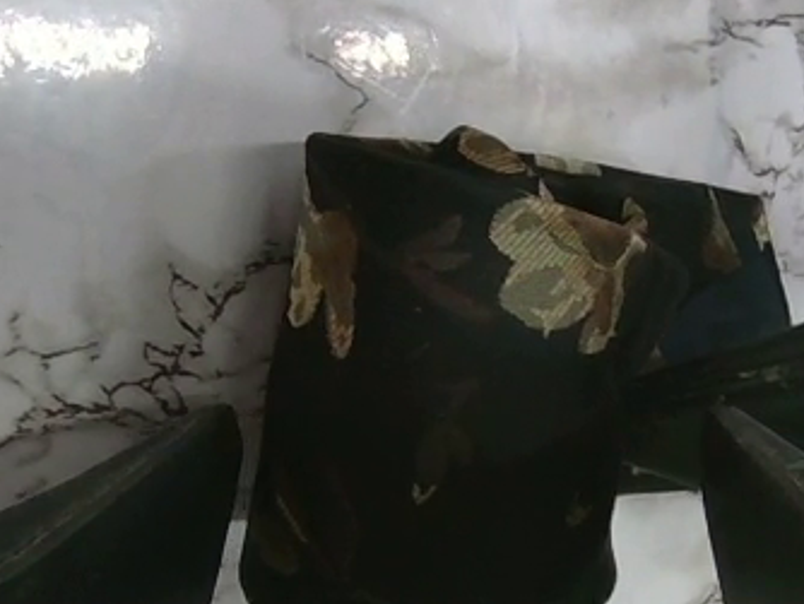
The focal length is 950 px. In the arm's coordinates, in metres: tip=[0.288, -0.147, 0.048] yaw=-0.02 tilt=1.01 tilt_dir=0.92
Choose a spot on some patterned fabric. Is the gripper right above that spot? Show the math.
Patterned fabric: pixel (482, 297)
Spot straight below the gripper: (462, 428)
Offset right in the image ≈ -0.010 m, after correcting for the viewing angle (in raw pixels, the point is right of the landing spot)
Offset up in the image ≈ 0.023 m
Image right, in the arm's axes = (cos(yaw), sin(yaw)) = (cos(-0.02), sin(-0.02)) = (1.000, -0.020)
Image up, in the arm's axes = (-sin(yaw), cos(yaw)) = (0.020, 1.000)
Move = offset right × image right + offset up × image up = -0.010 × (1.000, -0.020) + 0.023 × (0.020, 1.000) = (-0.010, 0.023) m
Goal = tip + move = (0.288, -0.147) + (-0.010, 0.023) = (0.278, -0.124) m
Length of the move = √((-0.010)² + 0.023²) = 0.025 m
Lined up (within 0.02 m)? 0.025 ≥ 0.02, so no
